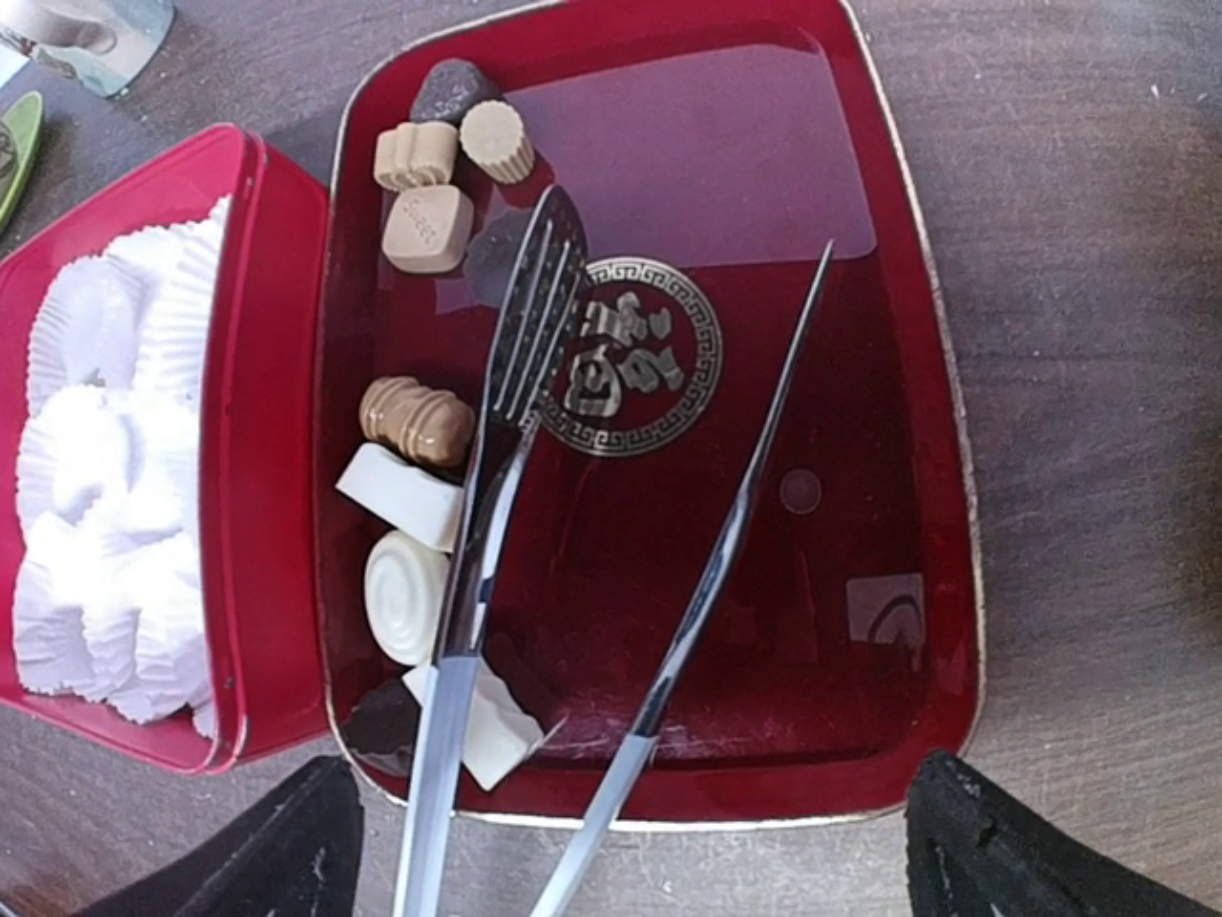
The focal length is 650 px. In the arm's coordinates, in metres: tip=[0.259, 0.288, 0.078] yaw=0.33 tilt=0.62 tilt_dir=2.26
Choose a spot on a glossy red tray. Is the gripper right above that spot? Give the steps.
Glossy red tray: at (715, 134)
Spot straight below the gripper: (694, 709)
Gap right in the picture ≈ 0.014 m
Gap up in the picture ≈ 0.160 m
Picture right, in the arm's axes = (cos(yaw), sin(yaw)) = (cos(0.33), sin(0.33)) = (0.946, 0.324)
Picture up, in the arm's axes = (-sin(yaw), cos(yaw)) = (-0.324, 0.946)
Move = gap right · picture right + gap up · picture up = 0.014 · (0.946, 0.324) + 0.160 · (-0.324, 0.946) = (-0.039, 0.156) m
New position = tip + move = (0.259, 0.288) + (-0.039, 0.156) = (0.220, 0.444) m
Distance to move = √((-0.039)² + 0.156²) = 0.161 m
Lined up (within 0.02 m)? 0.161 ≥ 0.02, so no
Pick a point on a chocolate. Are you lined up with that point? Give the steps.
Chocolate: at (455, 86)
Spot straight below the gripper: (694, 709)
Gap right in the picture ≈ -0.064 m
Gap up in the picture ≈ 0.184 m
Picture right, in the arm's axes = (cos(yaw), sin(yaw)) = (cos(0.33), sin(0.33)) = (0.946, 0.324)
Picture up, in the arm's axes = (-sin(yaw), cos(yaw)) = (-0.324, 0.946)
Move = gap right · picture right + gap up · picture up = -0.064 · (0.946, 0.324) + 0.184 · (-0.324, 0.946) = (-0.120, 0.153) m
New position = tip + move = (0.259, 0.288) + (-0.120, 0.153) = (0.139, 0.441) m
Distance to move = √((-0.120)² + 0.153²) = 0.194 m
Lined up (within 0.02 m)? 0.194 ≥ 0.02, so no
